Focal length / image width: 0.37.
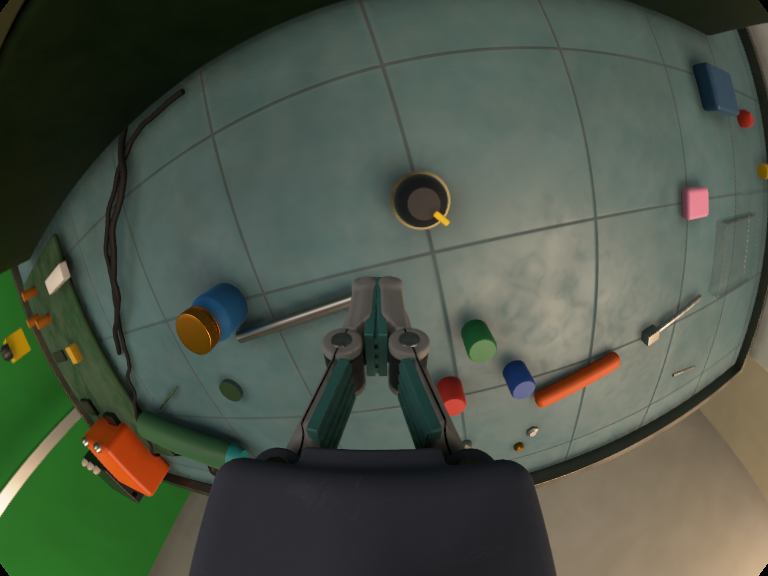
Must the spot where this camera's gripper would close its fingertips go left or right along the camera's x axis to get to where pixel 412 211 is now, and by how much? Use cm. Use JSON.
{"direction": "right", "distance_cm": 2.4}

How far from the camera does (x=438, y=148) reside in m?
0.224

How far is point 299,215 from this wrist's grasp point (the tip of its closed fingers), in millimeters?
161

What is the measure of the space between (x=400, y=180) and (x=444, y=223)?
0.207ft

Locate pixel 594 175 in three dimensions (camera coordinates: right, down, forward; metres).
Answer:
(0.211, -0.113, 0.216)

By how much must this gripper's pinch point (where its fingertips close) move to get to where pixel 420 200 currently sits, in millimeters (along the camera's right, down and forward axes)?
(29, -75, 62)

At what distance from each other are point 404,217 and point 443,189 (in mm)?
38

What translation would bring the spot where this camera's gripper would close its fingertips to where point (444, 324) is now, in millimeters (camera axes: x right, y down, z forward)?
(65, 26, 149)

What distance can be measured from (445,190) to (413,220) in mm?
43

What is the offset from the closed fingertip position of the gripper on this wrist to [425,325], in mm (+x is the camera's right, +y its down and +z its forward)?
(45, 27, 151)

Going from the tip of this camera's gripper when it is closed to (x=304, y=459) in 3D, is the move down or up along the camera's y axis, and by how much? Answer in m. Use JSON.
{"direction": "down", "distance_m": 0.026}

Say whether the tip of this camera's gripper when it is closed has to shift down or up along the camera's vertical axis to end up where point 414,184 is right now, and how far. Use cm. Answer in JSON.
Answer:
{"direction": "up", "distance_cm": 8.7}

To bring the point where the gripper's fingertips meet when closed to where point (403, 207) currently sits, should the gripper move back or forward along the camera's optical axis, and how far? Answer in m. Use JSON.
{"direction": "forward", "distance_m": 0.069}

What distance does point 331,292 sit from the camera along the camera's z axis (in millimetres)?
280

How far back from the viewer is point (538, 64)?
0.182 m

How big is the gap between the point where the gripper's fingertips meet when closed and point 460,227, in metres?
0.149

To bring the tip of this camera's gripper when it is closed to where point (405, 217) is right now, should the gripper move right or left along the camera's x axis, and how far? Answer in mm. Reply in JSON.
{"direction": "right", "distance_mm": 19}

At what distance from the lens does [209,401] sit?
1.191ft

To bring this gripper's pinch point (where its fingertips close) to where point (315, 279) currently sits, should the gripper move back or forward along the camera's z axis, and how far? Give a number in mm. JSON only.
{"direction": "forward", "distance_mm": 140}

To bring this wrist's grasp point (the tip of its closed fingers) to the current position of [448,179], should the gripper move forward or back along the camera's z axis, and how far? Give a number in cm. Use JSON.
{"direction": "forward", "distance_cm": 9.7}
